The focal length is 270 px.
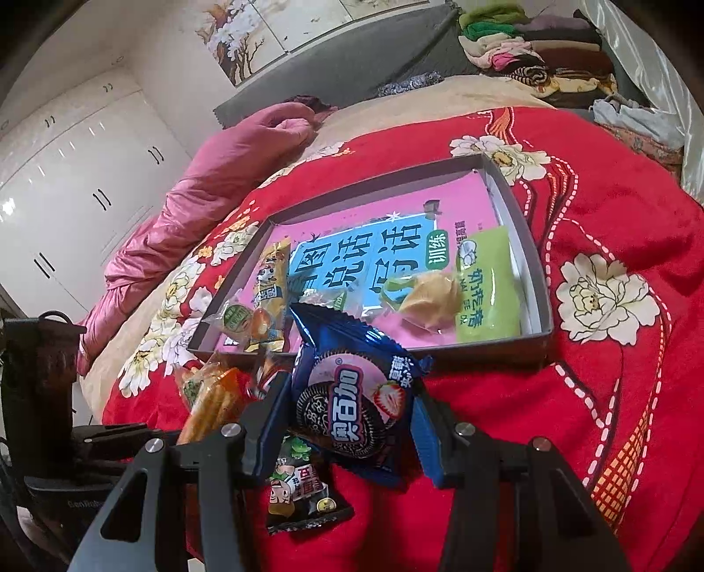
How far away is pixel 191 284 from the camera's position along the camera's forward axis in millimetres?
407

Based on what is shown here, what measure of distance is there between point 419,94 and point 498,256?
123.3cm

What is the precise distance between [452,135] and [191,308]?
51.3 cm

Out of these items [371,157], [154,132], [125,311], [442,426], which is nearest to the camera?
[442,426]

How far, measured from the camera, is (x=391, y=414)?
98mm

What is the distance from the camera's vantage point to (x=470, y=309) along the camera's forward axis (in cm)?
14.4

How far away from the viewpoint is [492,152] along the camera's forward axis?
0.840ft

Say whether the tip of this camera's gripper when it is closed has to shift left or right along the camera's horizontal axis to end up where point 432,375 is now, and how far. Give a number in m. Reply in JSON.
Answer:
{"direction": "right", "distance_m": 0.045}

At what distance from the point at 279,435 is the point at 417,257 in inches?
6.90

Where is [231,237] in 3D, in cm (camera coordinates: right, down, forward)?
(-20.4, -12.2, 42.9)

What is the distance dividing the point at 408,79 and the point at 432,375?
185.1 centimetres

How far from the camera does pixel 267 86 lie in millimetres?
1558

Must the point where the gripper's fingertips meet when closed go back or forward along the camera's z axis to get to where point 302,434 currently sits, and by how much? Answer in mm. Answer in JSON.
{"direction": "back", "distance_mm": 26}

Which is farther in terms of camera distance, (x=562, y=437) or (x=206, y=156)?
(x=206, y=156)

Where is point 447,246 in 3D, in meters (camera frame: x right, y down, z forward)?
(0.080, -0.050, 0.206)

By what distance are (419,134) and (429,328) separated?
17.70 inches

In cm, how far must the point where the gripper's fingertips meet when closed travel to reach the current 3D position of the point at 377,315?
7.5

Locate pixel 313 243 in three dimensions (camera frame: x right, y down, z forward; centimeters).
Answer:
(-4.1, -7.6, 30.9)

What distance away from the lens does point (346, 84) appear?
4.753ft

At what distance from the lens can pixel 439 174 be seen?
26.1cm

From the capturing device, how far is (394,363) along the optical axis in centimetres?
9.9

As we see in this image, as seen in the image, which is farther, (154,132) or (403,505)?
(154,132)

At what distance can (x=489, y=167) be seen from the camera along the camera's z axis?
0.716ft

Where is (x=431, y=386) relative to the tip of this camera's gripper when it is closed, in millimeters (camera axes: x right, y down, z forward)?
(44, 6, 8)

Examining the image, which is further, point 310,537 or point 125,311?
point 125,311

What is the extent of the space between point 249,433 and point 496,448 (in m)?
0.08

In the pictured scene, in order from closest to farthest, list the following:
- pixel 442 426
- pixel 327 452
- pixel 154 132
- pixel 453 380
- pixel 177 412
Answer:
pixel 442 426 → pixel 327 452 → pixel 453 380 → pixel 177 412 → pixel 154 132
